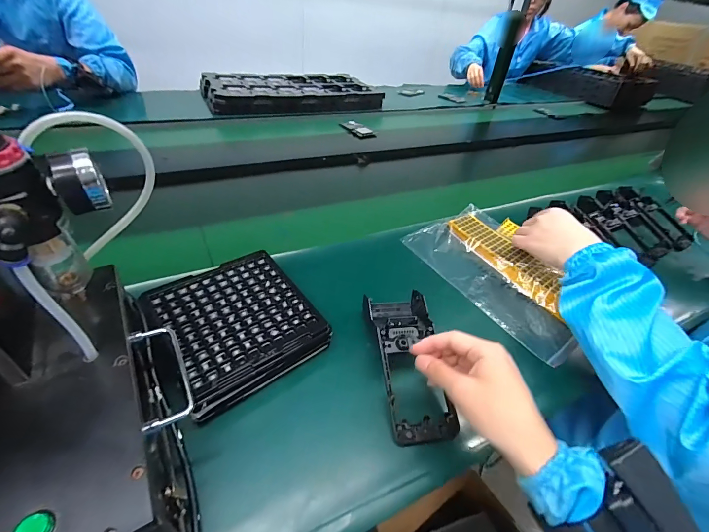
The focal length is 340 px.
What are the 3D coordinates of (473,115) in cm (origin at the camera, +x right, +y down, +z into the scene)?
(49.1, -62.1, 139.8)

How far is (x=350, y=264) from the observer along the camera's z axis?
1.697ft

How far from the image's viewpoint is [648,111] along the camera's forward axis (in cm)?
161.8

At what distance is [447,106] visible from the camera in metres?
1.37

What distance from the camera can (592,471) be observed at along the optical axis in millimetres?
242

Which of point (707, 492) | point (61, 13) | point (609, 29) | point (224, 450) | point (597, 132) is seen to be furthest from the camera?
point (609, 29)

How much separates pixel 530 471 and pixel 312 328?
9.39 inches

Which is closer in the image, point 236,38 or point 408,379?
point 408,379

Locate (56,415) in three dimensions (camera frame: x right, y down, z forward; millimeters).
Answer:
(-205, 103, 234)

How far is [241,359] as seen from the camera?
1.152 feet

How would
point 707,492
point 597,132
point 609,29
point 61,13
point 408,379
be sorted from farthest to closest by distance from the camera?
1. point 609,29
2. point 597,132
3. point 61,13
4. point 707,492
5. point 408,379

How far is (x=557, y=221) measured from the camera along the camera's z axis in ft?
1.56

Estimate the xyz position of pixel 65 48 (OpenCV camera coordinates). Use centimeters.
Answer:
(-90.4, -68.2, 106.2)

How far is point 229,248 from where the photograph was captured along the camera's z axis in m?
0.57

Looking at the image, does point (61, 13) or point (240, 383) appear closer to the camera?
point (240, 383)

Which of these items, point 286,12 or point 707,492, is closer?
point 707,492

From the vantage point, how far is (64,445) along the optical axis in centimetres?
22.9

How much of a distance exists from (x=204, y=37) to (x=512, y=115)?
1699mm

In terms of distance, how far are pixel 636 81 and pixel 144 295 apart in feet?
7.41

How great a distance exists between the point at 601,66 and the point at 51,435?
281.1cm

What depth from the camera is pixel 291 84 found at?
3.919 feet

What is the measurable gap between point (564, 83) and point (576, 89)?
0.222ft

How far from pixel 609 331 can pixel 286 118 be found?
1024mm
